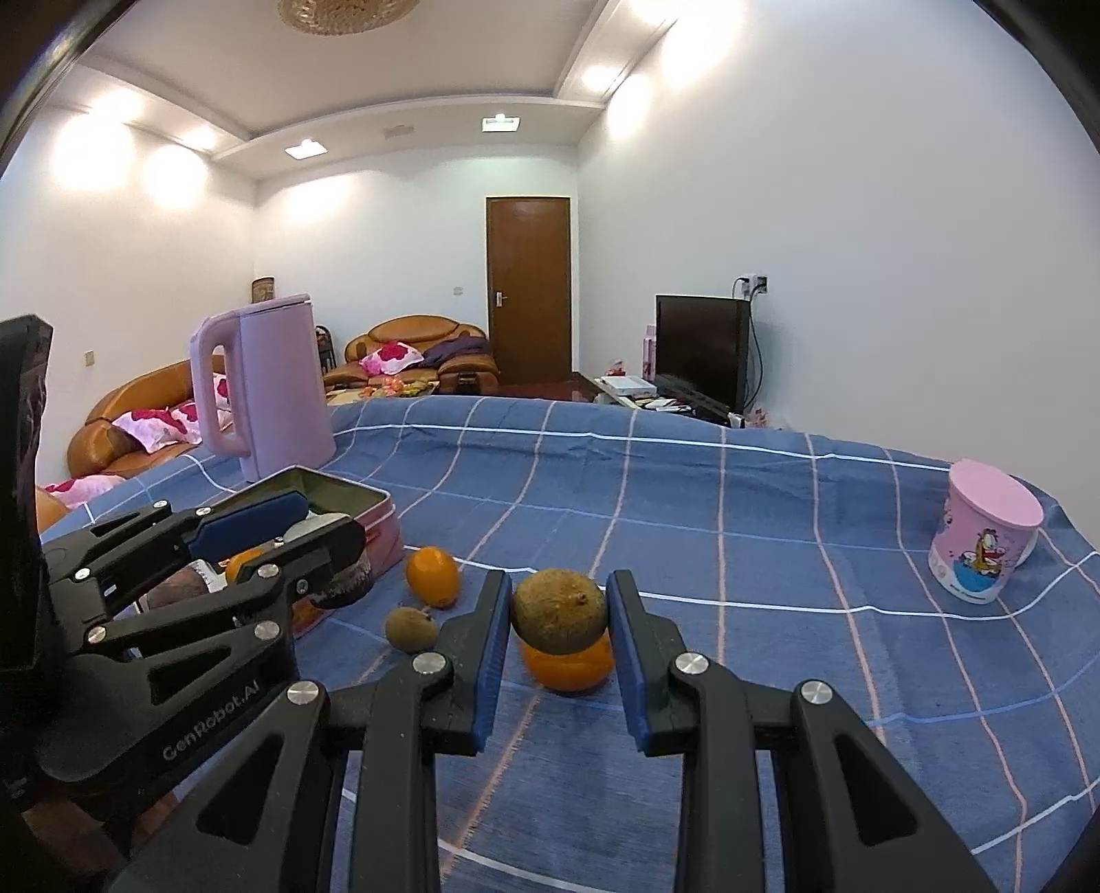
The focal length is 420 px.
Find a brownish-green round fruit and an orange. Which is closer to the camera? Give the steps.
Brownish-green round fruit: at (559, 612), depth ≈ 10.5 cm
Orange: at (433, 578), depth ≈ 24.3 cm
Comparison: 10.5 < 24.3
Closer: brownish-green round fruit
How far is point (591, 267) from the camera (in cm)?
363.3
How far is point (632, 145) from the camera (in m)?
2.29
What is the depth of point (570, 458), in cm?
39.9
